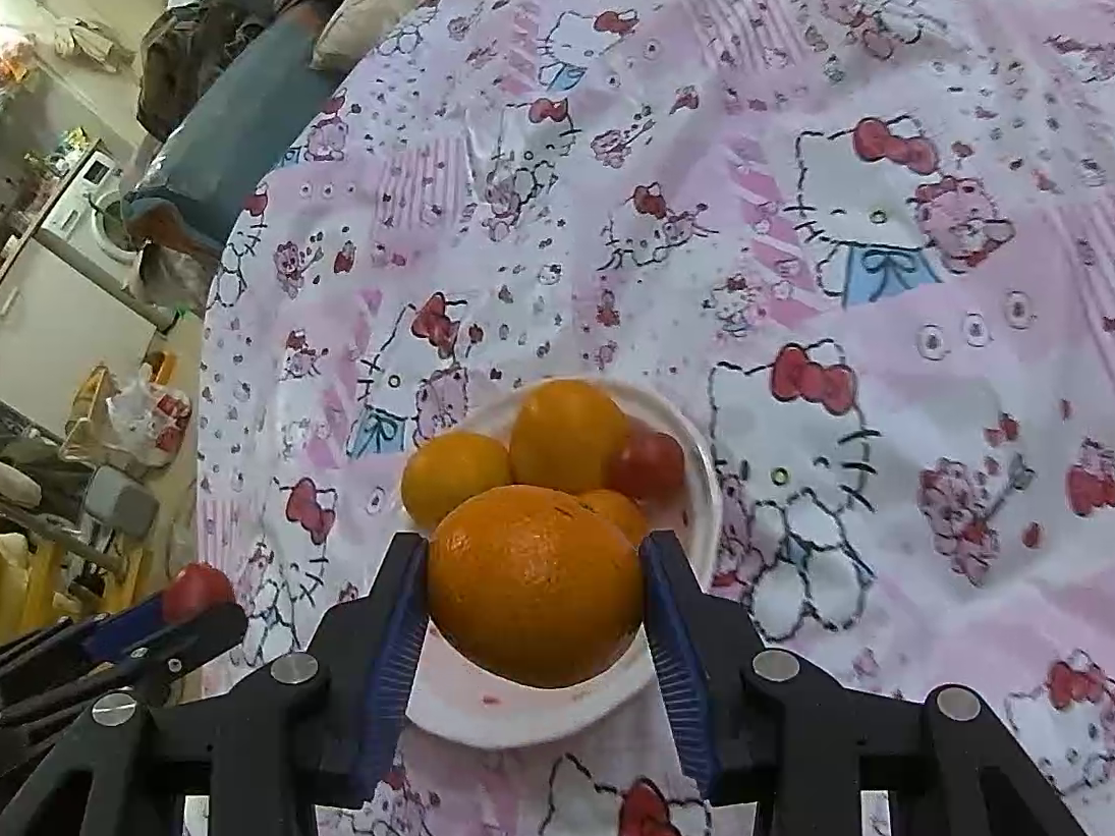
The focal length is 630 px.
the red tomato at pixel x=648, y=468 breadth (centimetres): 3
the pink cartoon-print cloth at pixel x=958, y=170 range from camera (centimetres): 26
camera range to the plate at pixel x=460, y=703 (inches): 11
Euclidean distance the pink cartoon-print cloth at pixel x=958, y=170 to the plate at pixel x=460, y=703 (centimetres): 37
